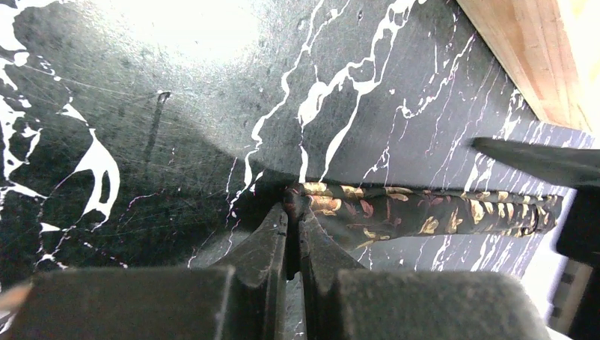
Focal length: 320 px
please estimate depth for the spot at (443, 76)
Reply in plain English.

Looks like 206 mm.

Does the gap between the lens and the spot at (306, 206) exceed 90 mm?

Yes

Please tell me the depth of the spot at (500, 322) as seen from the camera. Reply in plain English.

I'd estimate 30 mm.

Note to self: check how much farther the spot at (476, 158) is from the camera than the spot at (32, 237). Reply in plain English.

Around 194 mm, I think.

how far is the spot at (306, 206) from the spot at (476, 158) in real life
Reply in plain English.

Somewhere around 215 mm.

